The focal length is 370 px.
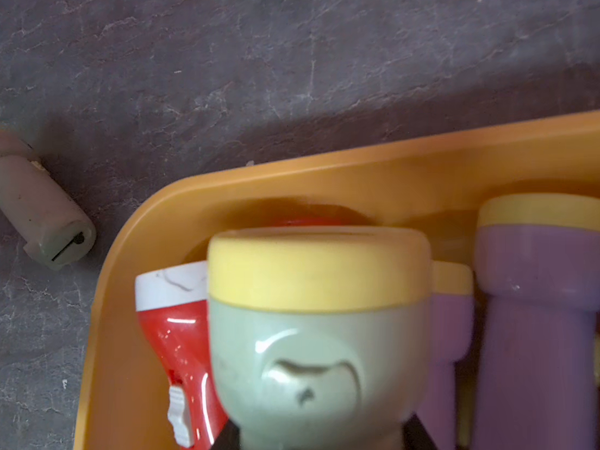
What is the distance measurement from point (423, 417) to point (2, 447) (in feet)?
0.960

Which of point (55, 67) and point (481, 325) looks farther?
point (55, 67)

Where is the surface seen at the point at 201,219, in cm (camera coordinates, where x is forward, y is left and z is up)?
(16.6, 4.4, 0.2)

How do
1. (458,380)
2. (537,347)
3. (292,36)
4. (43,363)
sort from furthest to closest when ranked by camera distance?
(43,363), (292,36), (458,380), (537,347)

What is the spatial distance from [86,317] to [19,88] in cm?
22.7

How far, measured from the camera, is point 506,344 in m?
0.118

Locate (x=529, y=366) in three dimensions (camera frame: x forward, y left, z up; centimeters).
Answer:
(11.3, -7.3, -4.2)

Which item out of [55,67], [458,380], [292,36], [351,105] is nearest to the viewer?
[458,380]

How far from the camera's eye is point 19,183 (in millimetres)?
253

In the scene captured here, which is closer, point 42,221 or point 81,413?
point 81,413

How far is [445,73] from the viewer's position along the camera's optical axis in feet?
0.603

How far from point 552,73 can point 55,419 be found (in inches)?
13.40

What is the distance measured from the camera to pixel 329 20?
0.722ft

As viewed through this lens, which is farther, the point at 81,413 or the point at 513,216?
the point at 81,413

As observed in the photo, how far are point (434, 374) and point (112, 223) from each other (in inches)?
8.98

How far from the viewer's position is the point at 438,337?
0.123 metres

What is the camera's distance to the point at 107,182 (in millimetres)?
271

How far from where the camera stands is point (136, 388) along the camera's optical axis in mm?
166

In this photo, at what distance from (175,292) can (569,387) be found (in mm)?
123

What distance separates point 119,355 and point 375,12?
21.1 cm

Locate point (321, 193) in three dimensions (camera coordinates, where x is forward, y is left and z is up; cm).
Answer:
(14.2, -0.9, 1.1)

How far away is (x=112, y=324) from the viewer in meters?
0.160

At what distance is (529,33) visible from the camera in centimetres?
17.0
